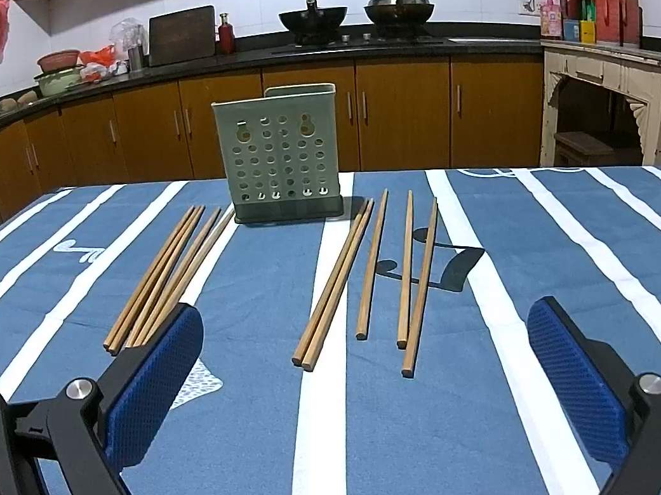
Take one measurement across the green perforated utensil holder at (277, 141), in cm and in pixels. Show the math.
True span ~ 12.9 cm
Edge pixels: (222, 158), (336, 149)
Span in the image = sqrt((336 - 222)**2 + (158 - 149)**2) = 114 px
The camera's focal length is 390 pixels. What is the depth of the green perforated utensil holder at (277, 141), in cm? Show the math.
Depth = focal length * true span / span in the image = 390 * 12.9 / 114 = 44.1 cm
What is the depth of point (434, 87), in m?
1.53
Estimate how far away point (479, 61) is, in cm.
148.1
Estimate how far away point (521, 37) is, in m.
1.96
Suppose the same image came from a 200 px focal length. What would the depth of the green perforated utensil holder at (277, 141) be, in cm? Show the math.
Depth = focal length * true span / span in the image = 200 * 12.9 / 114 = 22.6 cm
